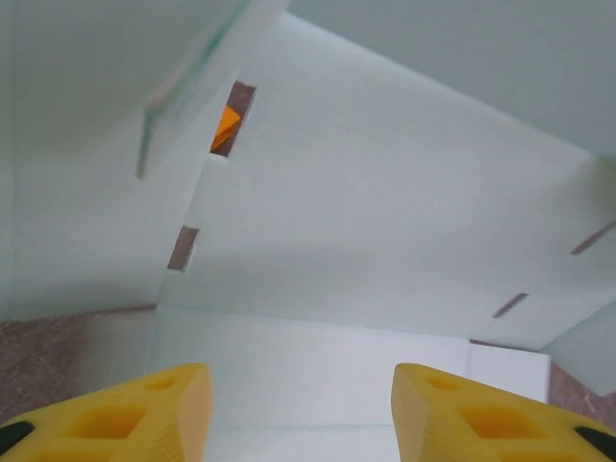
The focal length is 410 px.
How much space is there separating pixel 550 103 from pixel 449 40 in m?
0.04

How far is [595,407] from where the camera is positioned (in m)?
0.30

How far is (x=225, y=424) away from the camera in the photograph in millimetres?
153

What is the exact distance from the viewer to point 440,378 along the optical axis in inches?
3.24

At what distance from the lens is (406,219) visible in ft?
0.43

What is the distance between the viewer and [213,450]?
15.1 centimetres

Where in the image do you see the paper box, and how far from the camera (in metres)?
(384, 190), 0.121 metres

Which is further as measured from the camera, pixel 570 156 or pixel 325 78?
pixel 570 156

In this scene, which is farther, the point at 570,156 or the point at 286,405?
the point at 286,405

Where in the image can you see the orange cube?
(226, 123)

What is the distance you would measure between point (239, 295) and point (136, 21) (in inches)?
3.86

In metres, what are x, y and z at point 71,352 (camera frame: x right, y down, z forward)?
(-0.092, 0.047, 0.154)

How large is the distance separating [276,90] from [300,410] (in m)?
0.13

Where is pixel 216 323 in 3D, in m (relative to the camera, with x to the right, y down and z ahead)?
(-0.035, 0.035, 0.152)

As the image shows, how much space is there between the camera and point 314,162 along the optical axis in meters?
0.11

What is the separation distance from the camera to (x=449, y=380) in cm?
8.1

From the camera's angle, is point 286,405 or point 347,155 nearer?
point 347,155

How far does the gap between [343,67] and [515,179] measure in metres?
0.07

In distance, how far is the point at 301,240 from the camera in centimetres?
13.1
